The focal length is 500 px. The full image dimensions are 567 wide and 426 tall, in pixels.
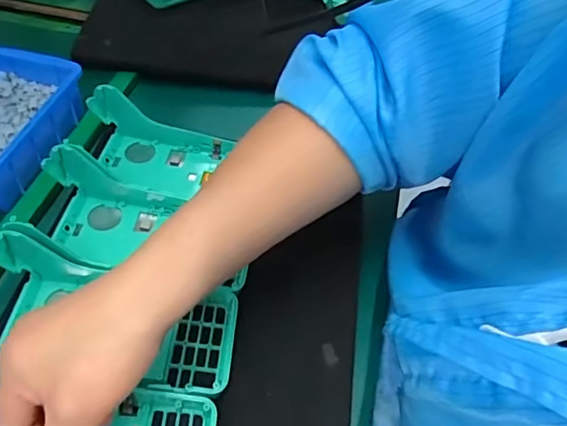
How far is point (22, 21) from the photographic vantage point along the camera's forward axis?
566mm

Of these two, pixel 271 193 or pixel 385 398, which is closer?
pixel 271 193

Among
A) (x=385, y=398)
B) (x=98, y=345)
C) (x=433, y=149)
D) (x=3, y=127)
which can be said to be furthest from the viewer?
(x=3, y=127)

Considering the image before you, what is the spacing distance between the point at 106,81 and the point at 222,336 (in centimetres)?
32.0

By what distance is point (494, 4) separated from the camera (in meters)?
0.250

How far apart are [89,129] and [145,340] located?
0.959 feet

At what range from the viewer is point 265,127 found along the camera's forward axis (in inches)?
12.11

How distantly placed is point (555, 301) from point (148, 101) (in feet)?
1.400

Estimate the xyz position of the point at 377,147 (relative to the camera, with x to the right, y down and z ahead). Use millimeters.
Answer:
(56, -40, 304)

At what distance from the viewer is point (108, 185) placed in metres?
0.418

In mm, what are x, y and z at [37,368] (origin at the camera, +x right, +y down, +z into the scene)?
(-115, 72, 235)

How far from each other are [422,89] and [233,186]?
0.122 m

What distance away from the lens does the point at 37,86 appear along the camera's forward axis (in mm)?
452

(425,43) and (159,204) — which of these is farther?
(159,204)

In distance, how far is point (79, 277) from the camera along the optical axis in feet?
1.226

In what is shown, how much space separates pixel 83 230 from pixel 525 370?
32.6 centimetres

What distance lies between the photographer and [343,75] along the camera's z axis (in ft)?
0.963

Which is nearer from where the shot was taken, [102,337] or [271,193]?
[102,337]

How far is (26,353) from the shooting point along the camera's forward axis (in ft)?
0.774

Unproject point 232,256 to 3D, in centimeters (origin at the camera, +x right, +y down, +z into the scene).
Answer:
(-2.9, 2.4, 28.2)

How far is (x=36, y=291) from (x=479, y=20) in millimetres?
335

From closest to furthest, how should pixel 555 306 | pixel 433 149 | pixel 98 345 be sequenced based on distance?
pixel 555 306 → pixel 98 345 → pixel 433 149

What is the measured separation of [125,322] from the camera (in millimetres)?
242
